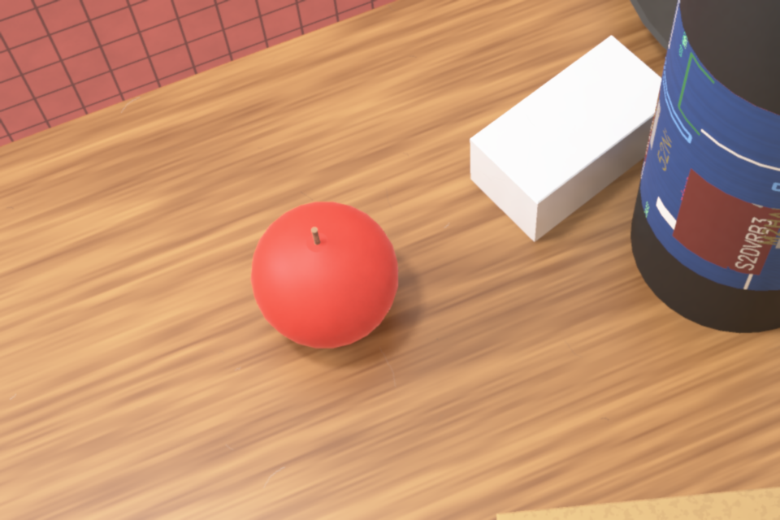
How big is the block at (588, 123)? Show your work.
True size ≈ 8.8 cm
Edge pixels: (491, 198), (654, 73)
Size in the image = √((654 - 491)² + (198 - 73)²) = 205 px
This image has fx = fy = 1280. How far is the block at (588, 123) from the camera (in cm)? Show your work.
Depth = focal length · true size / size in the image = 1280 · 8.8 / 205 = 54.9 cm
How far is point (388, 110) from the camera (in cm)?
59.1
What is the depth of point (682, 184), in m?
0.46
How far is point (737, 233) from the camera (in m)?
0.46
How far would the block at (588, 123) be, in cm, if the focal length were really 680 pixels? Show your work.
Depth = focal length · true size / size in the image = 680 · 8.8 / 205 = 29.2 cm
